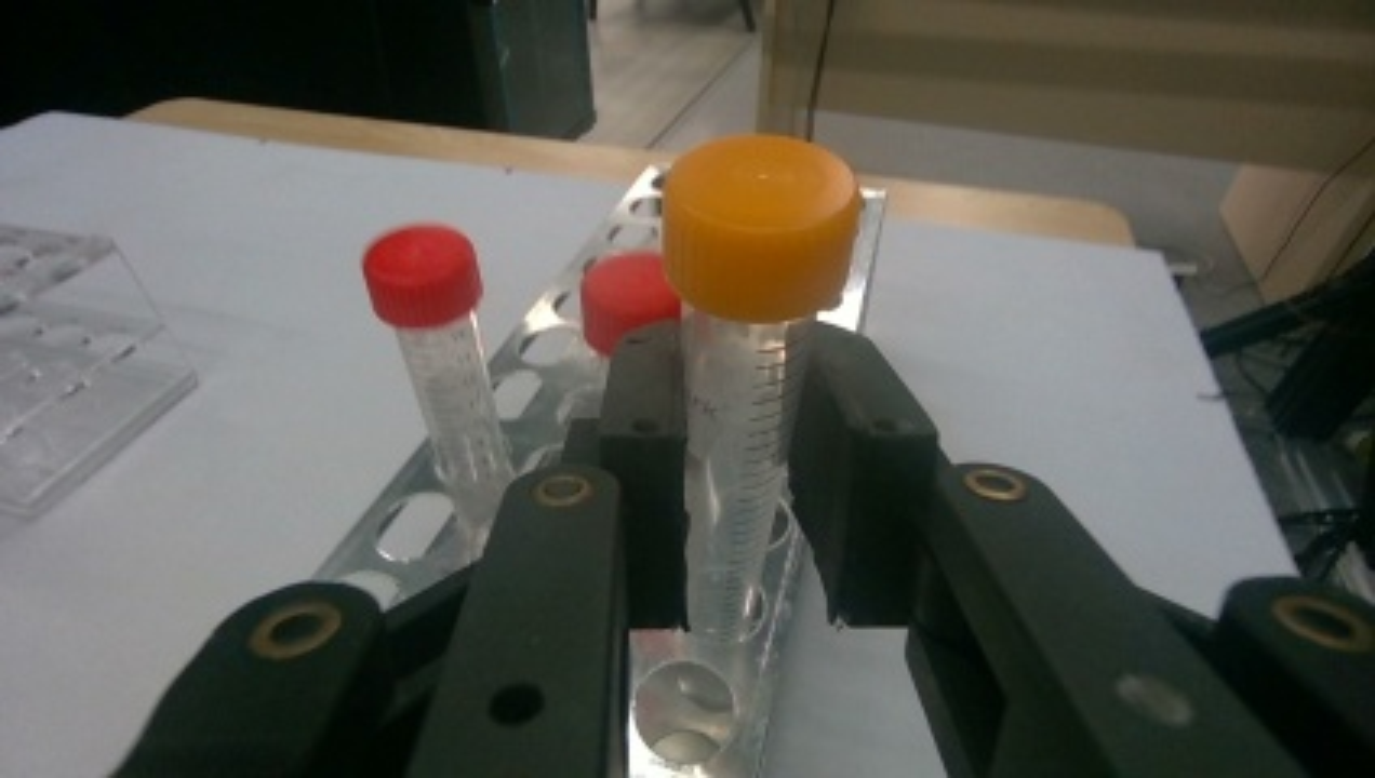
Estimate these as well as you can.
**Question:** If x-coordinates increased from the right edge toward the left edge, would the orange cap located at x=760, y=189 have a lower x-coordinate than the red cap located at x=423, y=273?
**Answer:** yes

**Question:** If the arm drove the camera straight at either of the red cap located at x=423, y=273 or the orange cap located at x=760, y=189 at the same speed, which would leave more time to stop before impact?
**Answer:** the red cap

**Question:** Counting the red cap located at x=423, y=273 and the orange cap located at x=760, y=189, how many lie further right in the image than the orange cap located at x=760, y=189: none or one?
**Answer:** none

